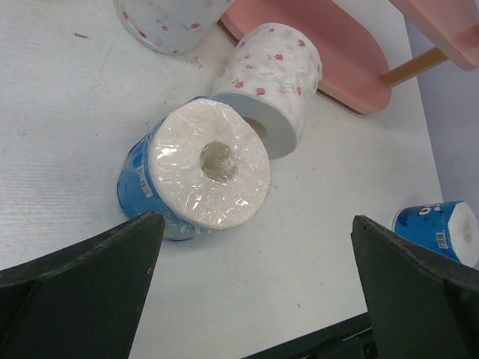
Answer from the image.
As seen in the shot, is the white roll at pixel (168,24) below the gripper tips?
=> No
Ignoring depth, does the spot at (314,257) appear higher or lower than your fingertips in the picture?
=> Lower
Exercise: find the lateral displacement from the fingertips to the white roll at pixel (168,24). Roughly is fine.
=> Left: 10 cm
